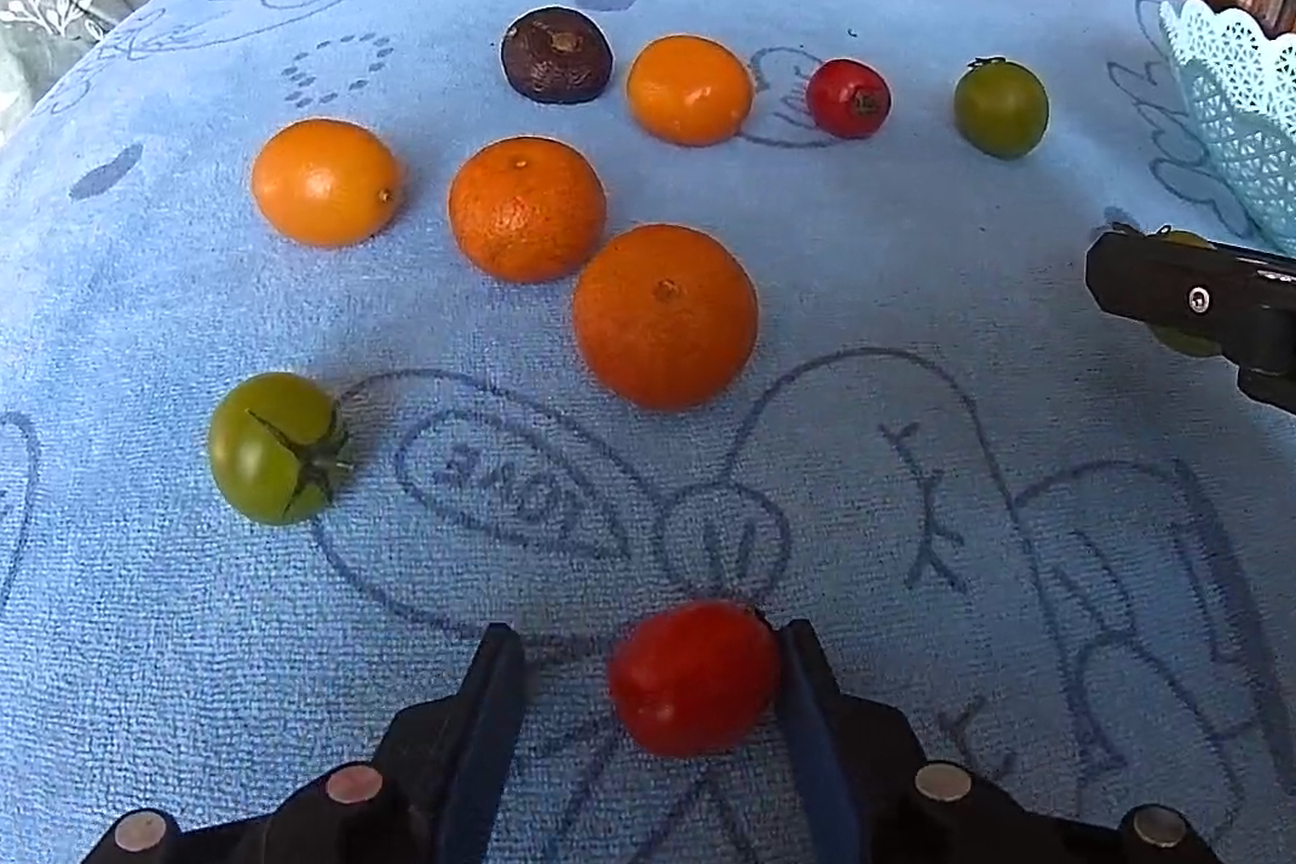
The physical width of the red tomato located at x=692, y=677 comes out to 2.7 centimetres.
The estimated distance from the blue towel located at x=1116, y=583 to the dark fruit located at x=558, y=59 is 23.1 centimetres.
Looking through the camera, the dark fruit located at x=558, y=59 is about 23.1 centimetres away.
